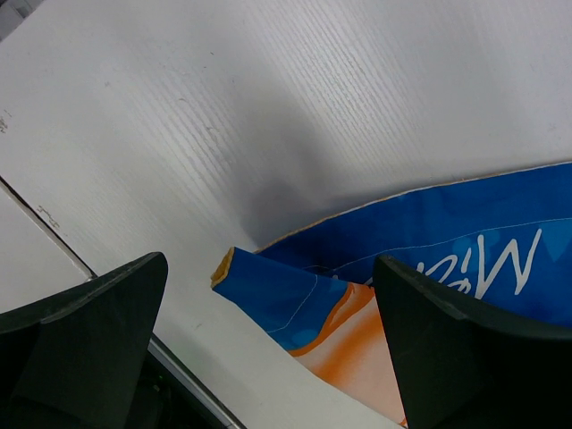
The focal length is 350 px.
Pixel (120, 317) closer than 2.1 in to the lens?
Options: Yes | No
No
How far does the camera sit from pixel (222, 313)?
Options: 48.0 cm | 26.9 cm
26.9 cm
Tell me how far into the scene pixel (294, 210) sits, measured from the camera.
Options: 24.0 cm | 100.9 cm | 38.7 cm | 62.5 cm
24.0 cm
